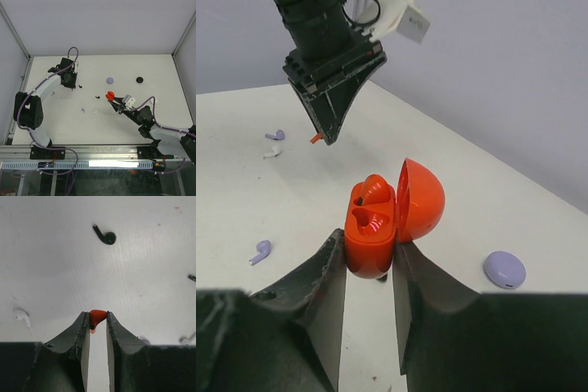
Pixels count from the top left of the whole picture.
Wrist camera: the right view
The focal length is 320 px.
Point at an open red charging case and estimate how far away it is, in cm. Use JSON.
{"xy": [372, 231], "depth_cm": 12.3}
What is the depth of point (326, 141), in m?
0.388
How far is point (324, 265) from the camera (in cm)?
9.8
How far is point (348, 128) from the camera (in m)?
0.616
